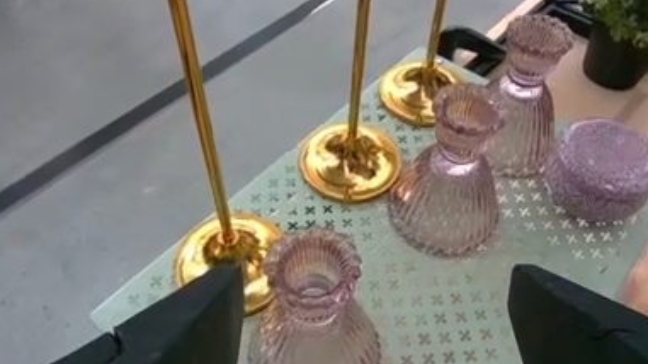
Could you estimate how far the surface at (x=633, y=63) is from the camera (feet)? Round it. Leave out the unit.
2

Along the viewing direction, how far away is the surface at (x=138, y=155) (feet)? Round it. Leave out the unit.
5

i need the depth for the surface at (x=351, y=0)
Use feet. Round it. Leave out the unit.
7

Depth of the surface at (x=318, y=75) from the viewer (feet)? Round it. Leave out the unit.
6

